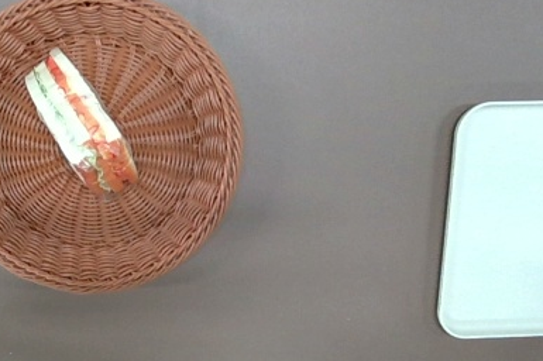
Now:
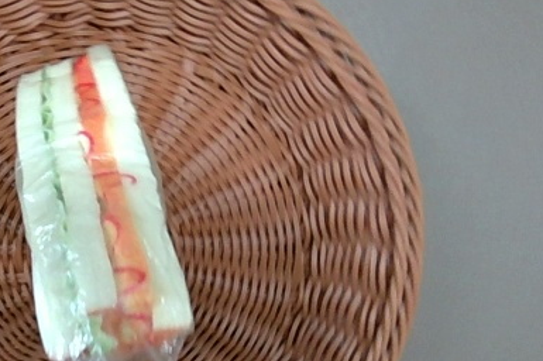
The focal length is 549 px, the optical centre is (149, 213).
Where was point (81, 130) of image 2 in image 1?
[58, 87]
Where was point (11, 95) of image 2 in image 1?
[24, 86]
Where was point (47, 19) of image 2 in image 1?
[26, 46]
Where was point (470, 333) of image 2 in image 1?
[294, 119]
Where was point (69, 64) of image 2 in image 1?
[43, 62]
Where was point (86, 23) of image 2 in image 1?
[44, 41]
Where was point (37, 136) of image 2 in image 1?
[41, 96]
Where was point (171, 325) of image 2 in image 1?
[113, 139]
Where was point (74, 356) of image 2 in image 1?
[83, 161]
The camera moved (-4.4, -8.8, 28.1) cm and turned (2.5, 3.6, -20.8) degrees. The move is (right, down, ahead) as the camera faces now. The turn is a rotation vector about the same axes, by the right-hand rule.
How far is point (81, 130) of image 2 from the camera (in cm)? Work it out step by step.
Match in image 1: (58, 87)
Lens distortion: small
Corrected for the turn = (58, 87) rotated by (-2.5, -3.6, 20.8) degrees = (71, 80)
Shift in y = 80 - 130 = -50 px
Pixels from centre = 80 - 213 = -133 px
Depth = (focal length * move down - pixels from centre * move ahead) / shift = (549 * (-8.8) - (-133) * 28.1) / (-50) = (-4831.2 - (-3737.3)) / (-50) = -1093.9 / (-50) = 21.9 cm
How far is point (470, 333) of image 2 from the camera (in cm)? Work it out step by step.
Match in image 1: (294, 119)
Lens distortion: small
Corrected for the turn = (294, 119) rotated by (-2.5, -3.6, 20.8) degrees = (277, 194)
Shift in x = 277 - 470 = -193 px
Pixels from centre = 277 - 149 = 128 px
Depth = (focal length * move right - pixels from centre * move ahead) / shift = (549 * (-4.4) - 128 * 28.1) / (-193) = (-2415.6 - 3596.8) / (-193) = -6012.4 / (-193) = 31.2 cm
